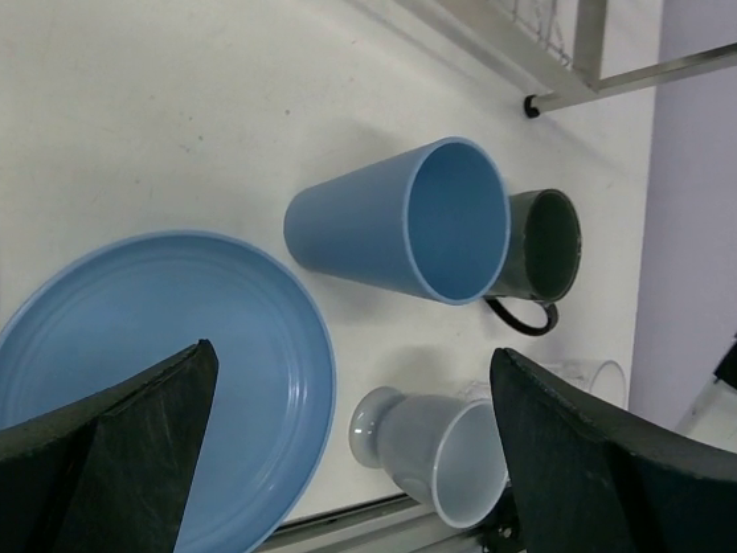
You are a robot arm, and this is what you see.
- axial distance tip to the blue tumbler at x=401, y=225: 0.10 m
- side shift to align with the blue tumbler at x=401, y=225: Right by 0.02 m
